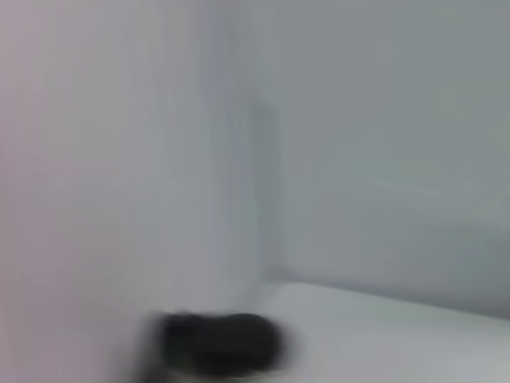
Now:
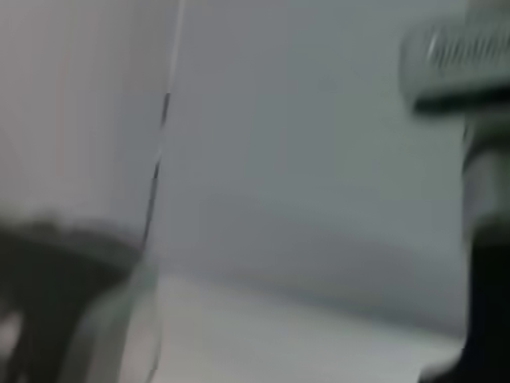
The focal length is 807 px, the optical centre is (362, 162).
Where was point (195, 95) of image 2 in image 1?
[317, 103]
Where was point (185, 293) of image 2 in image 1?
[338, 299]
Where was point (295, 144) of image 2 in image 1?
[425, 141]
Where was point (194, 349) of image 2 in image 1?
[359, 378]
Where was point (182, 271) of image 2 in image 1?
[331, 272]
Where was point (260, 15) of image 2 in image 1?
[372, 14]
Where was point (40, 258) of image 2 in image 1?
out of view
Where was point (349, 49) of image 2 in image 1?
[471, 38]
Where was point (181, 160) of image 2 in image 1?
[313, 168]
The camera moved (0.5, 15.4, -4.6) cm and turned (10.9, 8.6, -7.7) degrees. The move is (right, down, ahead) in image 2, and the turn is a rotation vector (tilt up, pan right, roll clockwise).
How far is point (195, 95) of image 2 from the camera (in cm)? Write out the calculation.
Same point in image 1: (317, 103)
Lens distortion: small
With the camera's turn undone = (317, 103) rotated by (-10.9, -8.6, 7.7) degrees = (191, 243)
Disparity in y = 243 - 95 = 148 px
Pixels from centre = 243 - 162 = 81 px
Depth = (focal length * move down - pixels from centre * move ahead) / disparity = (807 * 15.4 - 81 * (-4.6)) / 148 = (12427.8 - (-372.6)) / 148 = 12800.4 / 148 = 86.5 cm
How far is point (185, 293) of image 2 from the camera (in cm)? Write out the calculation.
Same point in image 1: (338, 299)
Lens distortion: small
With the camera's turn undone = (338, 299) rotated by (-10.9, -8.6, 7.7) degrees = (180, 455)
Disparity in y = 455 - 293 = 162 px
Pixels from centre = 455 - 162 = 293 px
Depth = (focal length * move down - pixels from centre * move ahead) / disparity = (807 * 15.4 - 293 * (-4.6)) / 162 = (12427.8 - (-1347.8)) / 162 = 13775.6 / 162 = 85.0 cm
